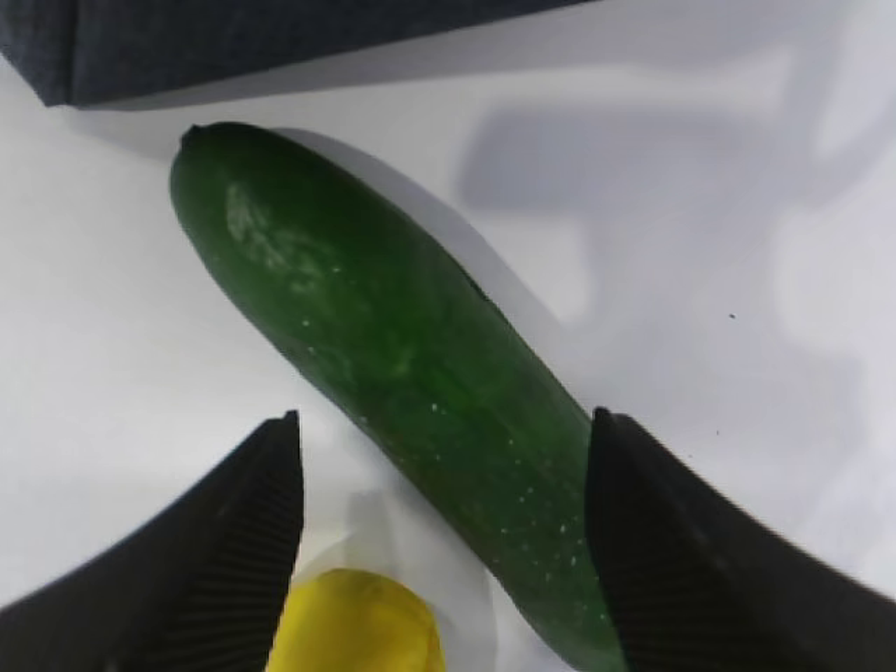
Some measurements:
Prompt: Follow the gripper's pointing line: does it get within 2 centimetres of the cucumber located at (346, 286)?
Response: No.

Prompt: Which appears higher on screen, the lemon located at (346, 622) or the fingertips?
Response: The fingertips.

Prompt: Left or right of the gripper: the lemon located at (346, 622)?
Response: left

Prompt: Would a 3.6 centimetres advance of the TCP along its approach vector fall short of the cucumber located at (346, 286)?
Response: No.

